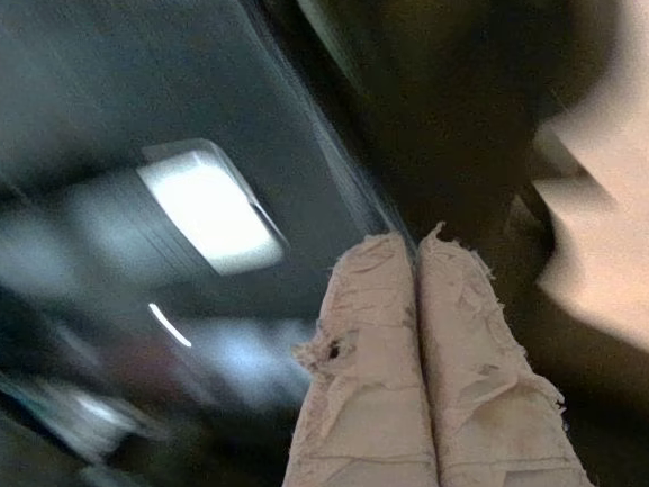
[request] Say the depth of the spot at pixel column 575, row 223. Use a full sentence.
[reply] The range from the camera to the spot at pixel column 575, row 223 is 40.9 centimeters.
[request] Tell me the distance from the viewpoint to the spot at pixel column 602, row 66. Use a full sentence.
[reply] The depth at the spot at pixel column 602, row 66 is 32.7 centimeters.
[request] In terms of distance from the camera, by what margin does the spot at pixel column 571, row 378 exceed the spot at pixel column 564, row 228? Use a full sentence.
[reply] Relative to the spot at pixel column 564, row 228, the spot at pixel column 571, row 378 is further back by 11.3 centimeters.
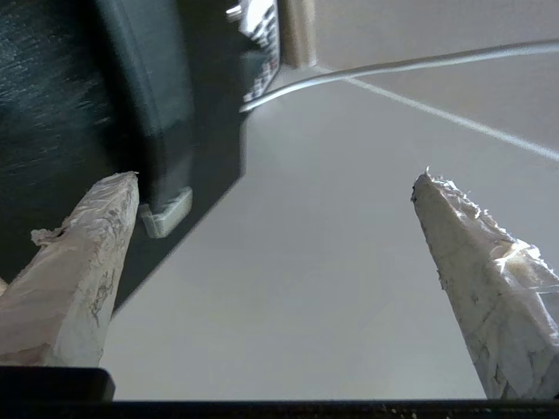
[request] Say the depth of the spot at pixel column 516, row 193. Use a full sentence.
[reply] The range from the camera to the spot at pixel column 516, row 193 is 46.0 centimeters.
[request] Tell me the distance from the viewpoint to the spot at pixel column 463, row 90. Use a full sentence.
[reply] The depth at the spot at pixel column 463, row 90 is 43.5 centimeters.
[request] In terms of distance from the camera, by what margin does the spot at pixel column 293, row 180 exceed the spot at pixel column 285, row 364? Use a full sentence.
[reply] Relative to the spot at pixel column 285, row 364, the spot at pixel column 293, row 180 is further back by 6.7 centimeters.
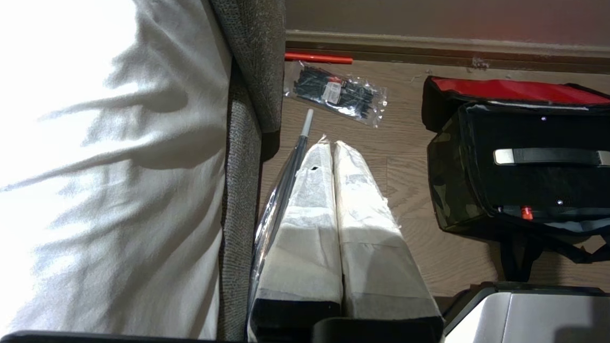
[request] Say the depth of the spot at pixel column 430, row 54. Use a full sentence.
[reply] The range from the camera to the spot at pixel column 430, row 54 is 79.9 centimeters.
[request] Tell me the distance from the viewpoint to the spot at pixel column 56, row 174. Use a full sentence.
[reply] The depth at the spot at pixel column 56, row 174 is 16.7 centimeters.
